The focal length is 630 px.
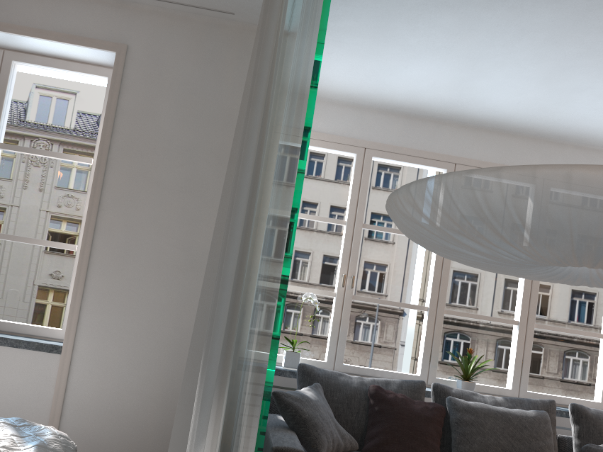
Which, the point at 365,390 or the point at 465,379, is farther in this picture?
the point at 465,379

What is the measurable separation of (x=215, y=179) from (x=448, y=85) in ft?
5.50

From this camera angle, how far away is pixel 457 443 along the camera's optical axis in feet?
11.8

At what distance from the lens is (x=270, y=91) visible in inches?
76.7

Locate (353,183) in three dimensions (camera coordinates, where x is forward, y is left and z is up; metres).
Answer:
(4.63, -0.38, 0.31)

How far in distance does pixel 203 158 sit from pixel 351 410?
1.72 metres

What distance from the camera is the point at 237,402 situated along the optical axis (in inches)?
67.7

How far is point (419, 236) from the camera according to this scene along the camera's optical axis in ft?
7.59

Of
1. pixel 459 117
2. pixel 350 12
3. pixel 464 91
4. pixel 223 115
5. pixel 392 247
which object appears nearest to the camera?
pixel 350 12

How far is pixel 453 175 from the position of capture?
1890 millimetres

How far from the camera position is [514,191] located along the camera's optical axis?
1.76 m

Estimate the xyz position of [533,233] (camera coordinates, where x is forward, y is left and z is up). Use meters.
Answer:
(1.85, -0.68, -0.02)

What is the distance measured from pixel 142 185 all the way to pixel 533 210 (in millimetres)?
2351

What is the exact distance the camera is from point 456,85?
412cm

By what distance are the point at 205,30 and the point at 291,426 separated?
90.3 inches

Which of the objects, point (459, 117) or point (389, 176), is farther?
point (389, 176)

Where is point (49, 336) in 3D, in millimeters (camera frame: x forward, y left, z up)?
(3584, 1463, -640)

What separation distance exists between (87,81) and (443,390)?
30811 millimetres

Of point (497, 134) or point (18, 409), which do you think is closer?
point (18, 409)

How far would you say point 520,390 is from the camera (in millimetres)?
4548

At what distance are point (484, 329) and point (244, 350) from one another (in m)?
53.1

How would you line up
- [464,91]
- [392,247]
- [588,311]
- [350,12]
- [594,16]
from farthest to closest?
1. [392,247]
2. [588,311]
3. [464,91]
4. [350,12]
5. [594,16]

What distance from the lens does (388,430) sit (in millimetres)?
3563
